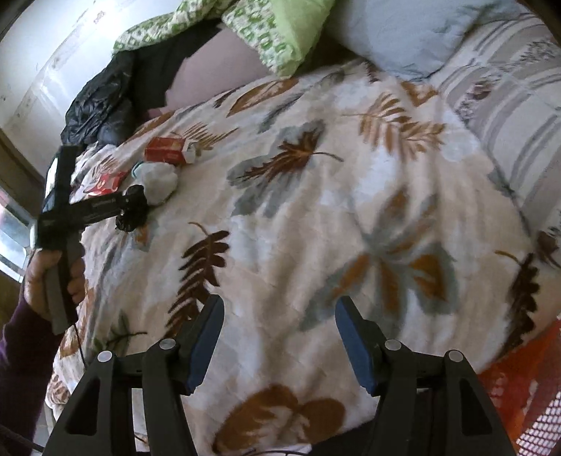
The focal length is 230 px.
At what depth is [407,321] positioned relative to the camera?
0.466ft

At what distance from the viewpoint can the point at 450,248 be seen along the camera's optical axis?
15.6 centimetres

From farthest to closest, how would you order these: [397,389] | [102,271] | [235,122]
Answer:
1. [235,122]
2. [102,271]
3. [397,389]

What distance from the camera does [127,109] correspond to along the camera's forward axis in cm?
48.3

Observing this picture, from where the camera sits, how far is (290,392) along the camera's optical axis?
0.14 m

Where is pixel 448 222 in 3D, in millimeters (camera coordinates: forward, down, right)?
(168, -7, 154)

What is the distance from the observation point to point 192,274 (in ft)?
0.70

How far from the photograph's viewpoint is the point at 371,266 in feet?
0.56

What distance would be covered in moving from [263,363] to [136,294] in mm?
168

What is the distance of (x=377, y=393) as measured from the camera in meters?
0.06

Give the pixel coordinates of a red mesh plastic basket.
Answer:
(543, 372)

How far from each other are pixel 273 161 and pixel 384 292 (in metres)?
0.20

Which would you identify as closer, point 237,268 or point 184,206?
point 237,268

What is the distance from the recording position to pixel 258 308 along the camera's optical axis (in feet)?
0.57

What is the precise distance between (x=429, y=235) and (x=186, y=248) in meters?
0.24

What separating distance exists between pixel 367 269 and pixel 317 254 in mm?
44

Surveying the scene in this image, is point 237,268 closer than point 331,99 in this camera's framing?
Yes

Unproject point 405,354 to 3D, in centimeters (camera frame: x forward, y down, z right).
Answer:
(6.4, 4.5, 4.5)
